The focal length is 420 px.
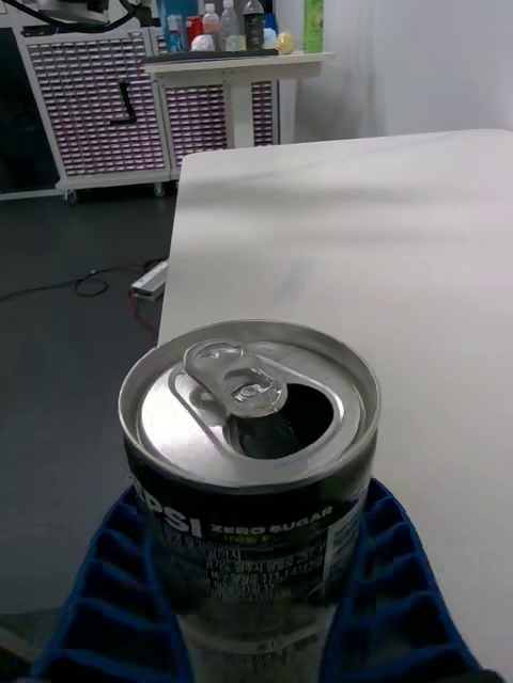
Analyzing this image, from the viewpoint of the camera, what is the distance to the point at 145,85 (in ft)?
9.71

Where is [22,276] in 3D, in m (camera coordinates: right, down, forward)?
(-1.260, -0.374, 2.293)

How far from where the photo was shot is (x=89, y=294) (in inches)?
82.41

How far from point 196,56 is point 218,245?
126.1 centimetres

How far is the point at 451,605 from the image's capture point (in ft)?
0.47

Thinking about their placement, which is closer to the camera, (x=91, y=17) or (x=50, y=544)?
(x=91, y=17)

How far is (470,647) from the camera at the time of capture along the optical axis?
0.438 ft

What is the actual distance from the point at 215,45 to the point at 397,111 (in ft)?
2.43

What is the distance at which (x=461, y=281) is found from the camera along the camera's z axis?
0.33m

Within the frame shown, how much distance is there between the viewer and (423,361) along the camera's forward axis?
0.25m

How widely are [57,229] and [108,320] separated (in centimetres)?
138.2

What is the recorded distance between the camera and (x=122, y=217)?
301.3 centimetres

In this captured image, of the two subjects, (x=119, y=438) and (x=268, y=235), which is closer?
(x=268, y=235)

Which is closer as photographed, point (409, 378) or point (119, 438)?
point (409, 378)

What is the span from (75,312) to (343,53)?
158.4cm

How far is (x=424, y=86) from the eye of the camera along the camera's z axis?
106.8cm

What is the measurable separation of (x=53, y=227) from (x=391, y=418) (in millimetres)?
3175

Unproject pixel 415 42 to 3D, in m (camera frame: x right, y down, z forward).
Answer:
(0.426, -0.793, 1.085)

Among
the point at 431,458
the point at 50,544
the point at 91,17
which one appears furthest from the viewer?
the point at 50,544

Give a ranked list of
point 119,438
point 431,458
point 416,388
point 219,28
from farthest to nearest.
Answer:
point 219,28 → point 119,438 → point 416,388 → point 431,458

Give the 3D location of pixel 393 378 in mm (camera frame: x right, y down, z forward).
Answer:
(81, 19, 241)

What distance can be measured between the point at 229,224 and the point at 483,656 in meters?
0.41

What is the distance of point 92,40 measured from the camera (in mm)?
2755
